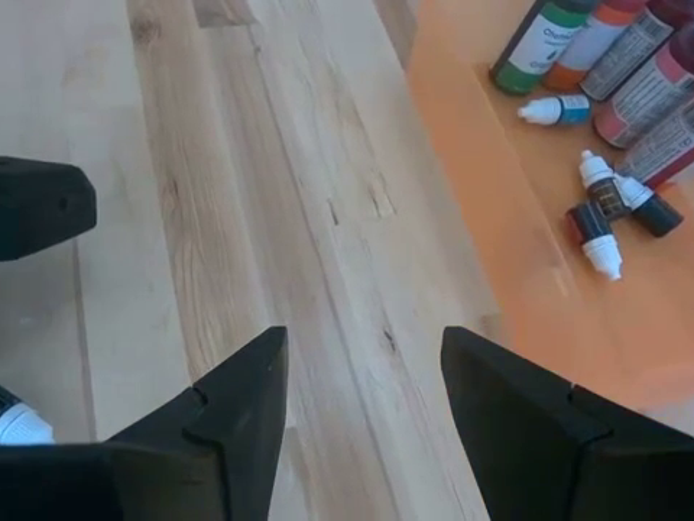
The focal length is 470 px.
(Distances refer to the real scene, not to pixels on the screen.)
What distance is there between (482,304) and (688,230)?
164 millimetres

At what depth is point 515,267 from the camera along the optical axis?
24.5 centimetres

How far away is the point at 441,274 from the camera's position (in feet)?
0.887

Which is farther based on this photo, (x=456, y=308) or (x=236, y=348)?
(x=456, y=308)

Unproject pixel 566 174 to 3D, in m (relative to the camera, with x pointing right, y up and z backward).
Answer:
(0.144, 0.057, -0.318)

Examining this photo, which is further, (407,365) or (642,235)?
(642,235)

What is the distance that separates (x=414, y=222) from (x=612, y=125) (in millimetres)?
161

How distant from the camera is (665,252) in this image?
0.309 meters

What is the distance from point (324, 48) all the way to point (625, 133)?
209mm

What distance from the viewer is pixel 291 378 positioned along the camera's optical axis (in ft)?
0.752

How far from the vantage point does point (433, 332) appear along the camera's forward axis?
25.4 centimetres

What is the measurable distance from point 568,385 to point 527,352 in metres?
0.187

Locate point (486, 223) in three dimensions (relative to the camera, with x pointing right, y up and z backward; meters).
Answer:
(0.076, 0.020, -0.263)

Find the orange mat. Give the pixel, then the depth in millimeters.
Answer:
(509, 248), 247 millimeters

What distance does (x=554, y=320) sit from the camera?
0.726ft

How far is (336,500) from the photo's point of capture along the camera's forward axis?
21.1 cm

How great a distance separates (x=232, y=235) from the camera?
254 millimetres

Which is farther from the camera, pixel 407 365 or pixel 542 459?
pixel 407 365
